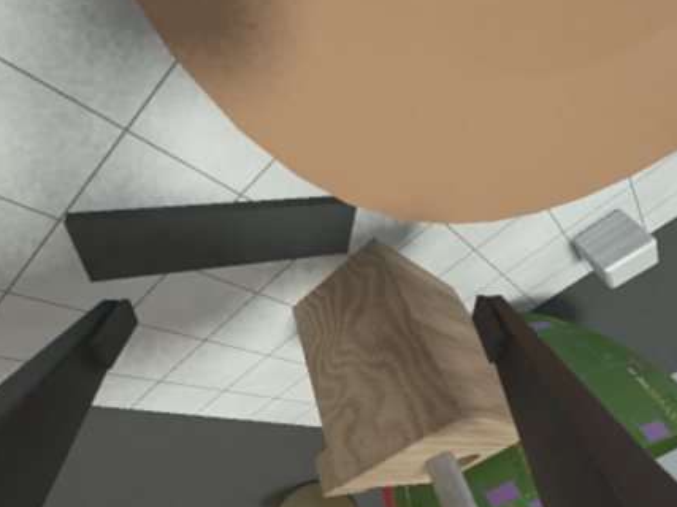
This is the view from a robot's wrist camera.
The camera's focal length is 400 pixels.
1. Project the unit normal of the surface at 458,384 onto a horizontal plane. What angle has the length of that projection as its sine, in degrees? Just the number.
90
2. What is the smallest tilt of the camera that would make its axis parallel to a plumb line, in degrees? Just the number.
49
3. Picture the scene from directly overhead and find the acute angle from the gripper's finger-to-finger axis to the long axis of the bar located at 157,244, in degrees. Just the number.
9
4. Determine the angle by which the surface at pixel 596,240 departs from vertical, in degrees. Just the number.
0
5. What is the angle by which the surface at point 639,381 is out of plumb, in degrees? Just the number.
9
